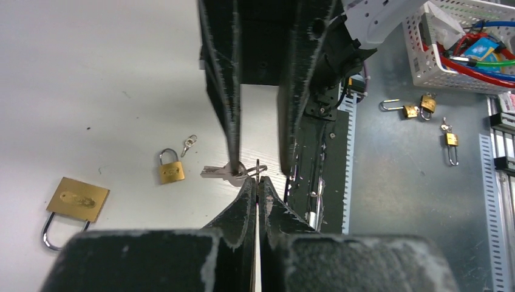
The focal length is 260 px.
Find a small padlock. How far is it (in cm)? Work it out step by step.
Position in the image: (170, 170)
Edges: (158, 167), (181, 162)
Size in the image = sqrt((181 - 158)^2 + (167 - 162)^2) = 24 px
Physical size: about 3.7 cm
Distance from the camera = focal length * physical size / size in the image = 260 * 3.7 / 24 = 40.1 cm
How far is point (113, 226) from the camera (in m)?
0.397
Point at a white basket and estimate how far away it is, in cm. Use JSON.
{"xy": [469, 11], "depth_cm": 64.9}
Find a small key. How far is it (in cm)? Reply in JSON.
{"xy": [190, 141], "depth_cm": 45.8}
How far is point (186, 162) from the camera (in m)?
0.448
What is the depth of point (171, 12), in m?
0.517
